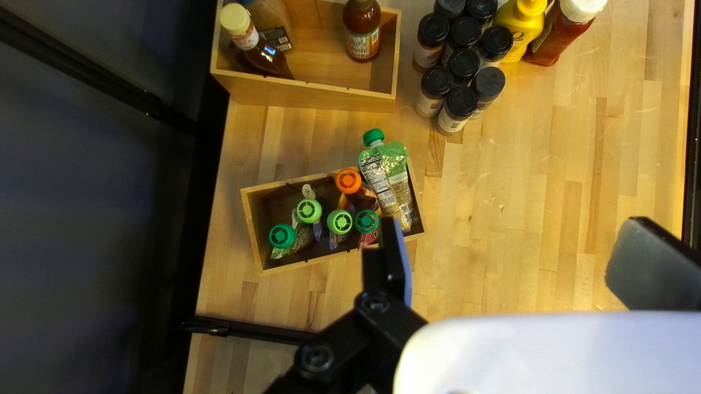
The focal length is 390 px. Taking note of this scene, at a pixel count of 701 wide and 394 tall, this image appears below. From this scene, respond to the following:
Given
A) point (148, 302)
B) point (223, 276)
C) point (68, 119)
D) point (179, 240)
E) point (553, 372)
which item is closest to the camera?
point (553, 372)

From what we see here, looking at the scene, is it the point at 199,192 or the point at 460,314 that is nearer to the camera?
the point at 460,314

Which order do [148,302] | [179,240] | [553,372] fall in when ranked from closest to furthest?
1. [553,372]
2. [148,302]
3. [179,240]

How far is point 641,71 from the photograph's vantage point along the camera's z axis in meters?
0.639

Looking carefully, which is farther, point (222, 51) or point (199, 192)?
point (199, 192)

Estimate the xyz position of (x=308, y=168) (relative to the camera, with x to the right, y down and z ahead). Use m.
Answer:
(-0.068, -0.065, 0.662)

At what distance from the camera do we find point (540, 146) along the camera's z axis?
2.097 ft

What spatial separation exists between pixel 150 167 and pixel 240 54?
0.315 metres

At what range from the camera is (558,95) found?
0.645 metres

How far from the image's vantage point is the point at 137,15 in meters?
0.663

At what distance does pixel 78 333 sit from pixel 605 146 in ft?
2.896

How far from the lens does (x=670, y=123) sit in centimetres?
62.8

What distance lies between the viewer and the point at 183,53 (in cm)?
80.3

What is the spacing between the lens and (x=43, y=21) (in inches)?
19.47

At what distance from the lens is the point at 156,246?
767 millimetres

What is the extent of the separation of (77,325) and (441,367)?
68.6 centimetres

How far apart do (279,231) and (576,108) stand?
1.731 feet

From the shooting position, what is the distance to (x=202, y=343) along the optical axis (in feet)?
2.129

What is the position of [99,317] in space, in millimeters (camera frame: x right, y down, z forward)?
(-405, 182, 629)

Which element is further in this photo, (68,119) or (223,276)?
(223,276)

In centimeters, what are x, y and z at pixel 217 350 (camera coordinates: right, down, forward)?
(-21.8, 24.2, 64.7)

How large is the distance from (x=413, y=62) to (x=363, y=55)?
3.46 inches

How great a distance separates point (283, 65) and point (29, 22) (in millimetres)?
311
